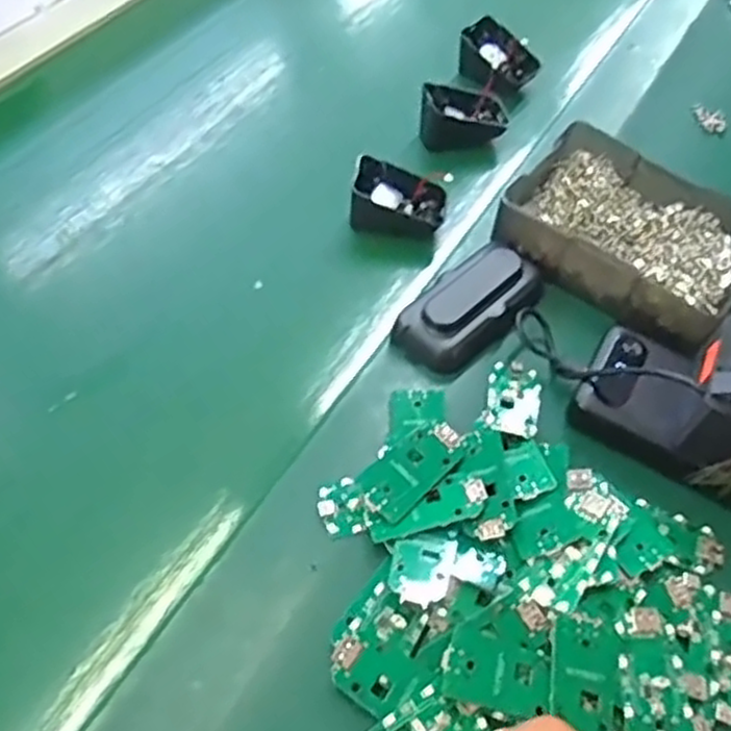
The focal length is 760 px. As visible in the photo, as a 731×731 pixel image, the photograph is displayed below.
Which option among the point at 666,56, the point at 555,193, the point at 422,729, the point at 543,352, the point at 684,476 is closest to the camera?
the point at 422,729

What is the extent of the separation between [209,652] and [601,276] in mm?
327

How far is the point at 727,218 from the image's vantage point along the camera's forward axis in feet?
1.722

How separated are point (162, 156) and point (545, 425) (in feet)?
1.188

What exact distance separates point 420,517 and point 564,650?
0.095 meters

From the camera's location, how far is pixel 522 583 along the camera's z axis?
38.3 cm

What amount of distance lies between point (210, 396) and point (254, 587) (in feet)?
2.296

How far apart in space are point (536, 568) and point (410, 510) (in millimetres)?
71

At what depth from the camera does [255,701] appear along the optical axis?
14.05 inches

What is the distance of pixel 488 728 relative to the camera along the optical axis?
344mm

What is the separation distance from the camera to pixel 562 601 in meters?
0.373

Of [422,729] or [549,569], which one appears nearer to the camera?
[422,729]

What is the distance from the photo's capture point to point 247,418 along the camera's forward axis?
110.6 cm

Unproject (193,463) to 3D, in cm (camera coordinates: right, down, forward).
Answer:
(-23.8, 13.8, 106.0)

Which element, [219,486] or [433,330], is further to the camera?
[219,486]

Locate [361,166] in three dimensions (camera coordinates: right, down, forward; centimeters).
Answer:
(-0.2, -14.0, 53.7)

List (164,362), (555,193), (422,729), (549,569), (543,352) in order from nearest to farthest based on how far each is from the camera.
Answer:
1. (422,729)
2. (549,569)
3. (543,352)
4. (555,193)
5. (164,362)

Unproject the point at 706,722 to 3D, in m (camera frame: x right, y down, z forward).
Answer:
(0.161, 0.169, 0.351)

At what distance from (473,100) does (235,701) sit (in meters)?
0.476

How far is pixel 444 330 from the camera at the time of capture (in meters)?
0.463

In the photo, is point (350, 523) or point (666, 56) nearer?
point (350, 523)

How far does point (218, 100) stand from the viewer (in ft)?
2.121

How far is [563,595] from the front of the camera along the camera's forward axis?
37.4 cm
